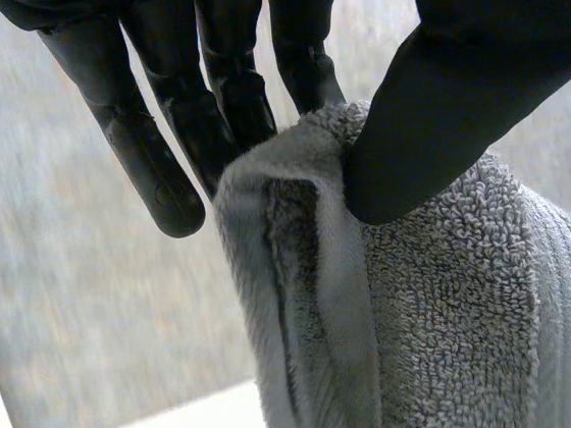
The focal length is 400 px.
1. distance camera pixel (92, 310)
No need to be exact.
About 25 inches.
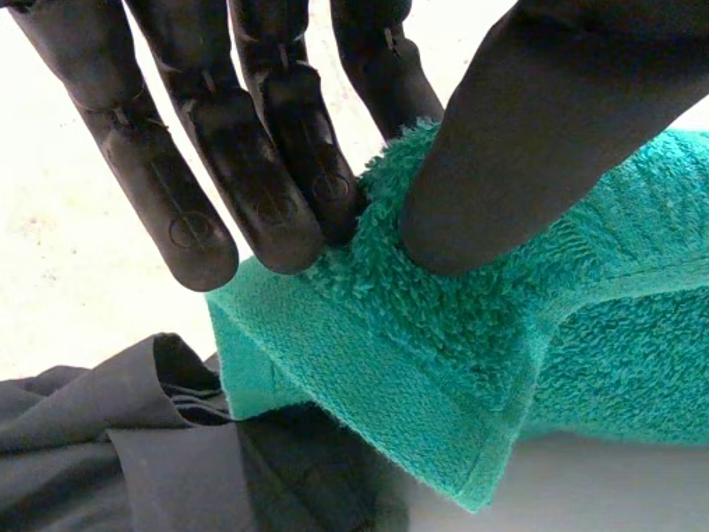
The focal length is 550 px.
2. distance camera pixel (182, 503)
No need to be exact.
About 9 inches.
